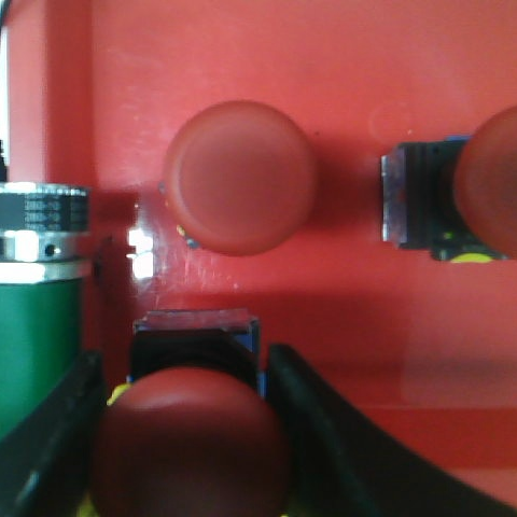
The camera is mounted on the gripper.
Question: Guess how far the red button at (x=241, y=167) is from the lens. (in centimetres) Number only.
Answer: 13

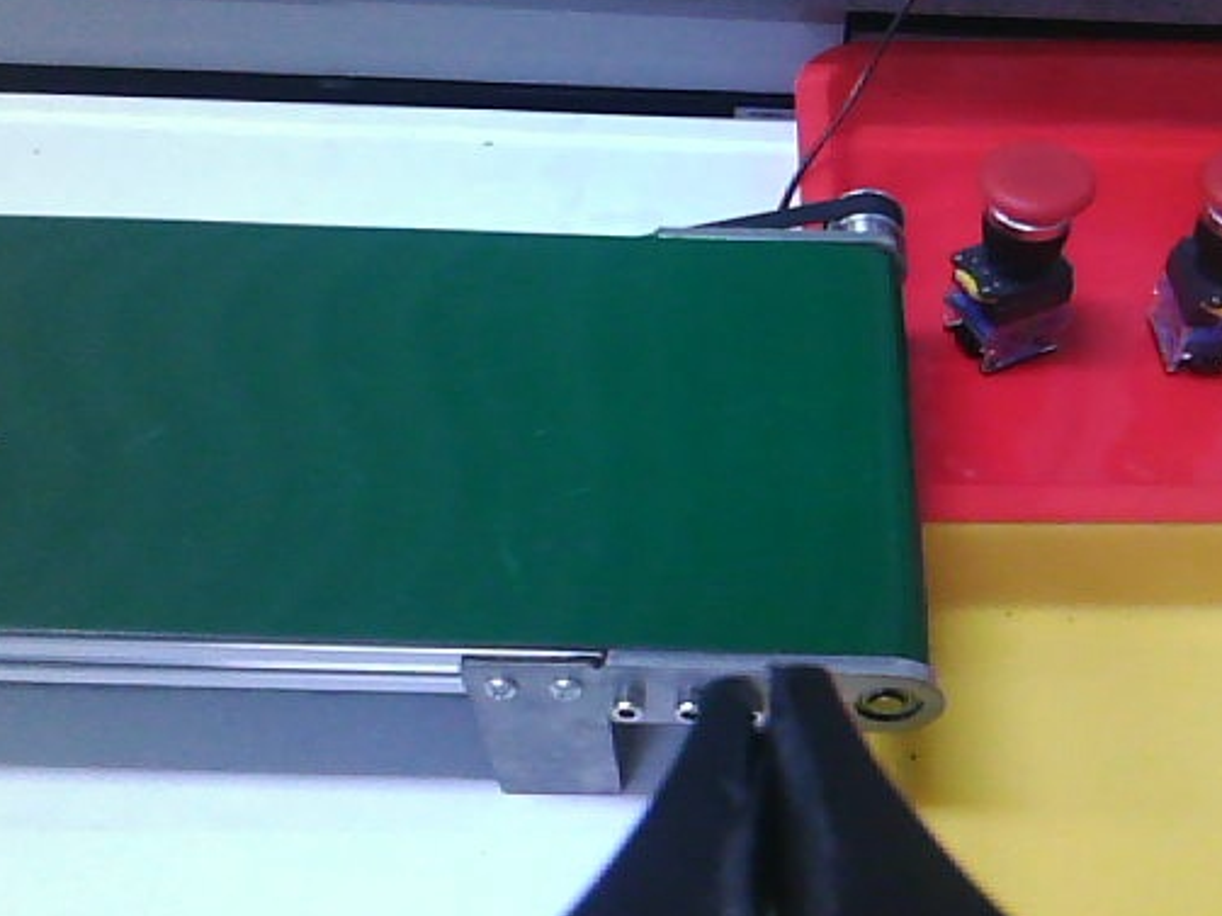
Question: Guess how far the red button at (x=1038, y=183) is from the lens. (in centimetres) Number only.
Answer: 38

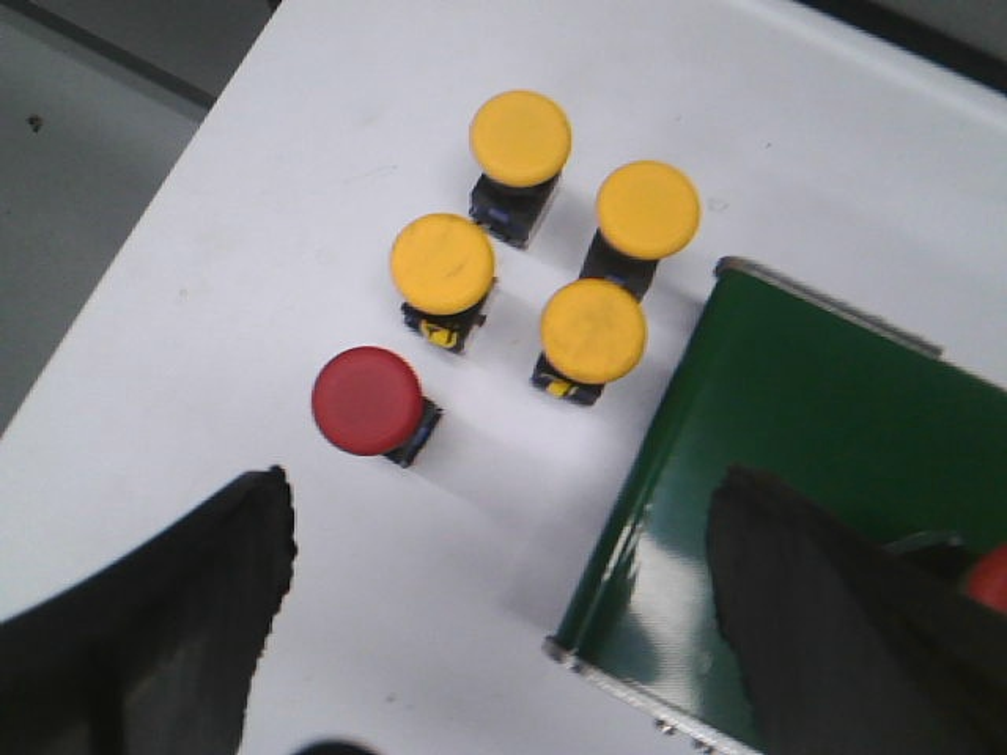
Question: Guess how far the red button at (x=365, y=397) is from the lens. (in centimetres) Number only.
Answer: 27

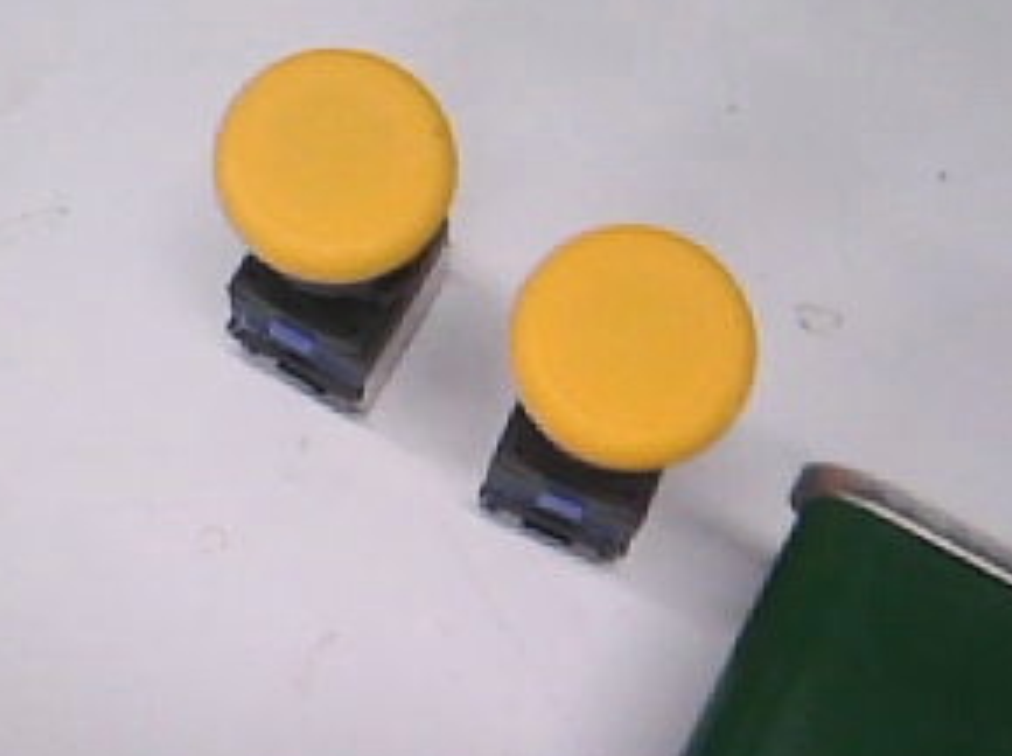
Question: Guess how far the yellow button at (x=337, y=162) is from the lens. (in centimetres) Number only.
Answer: 27

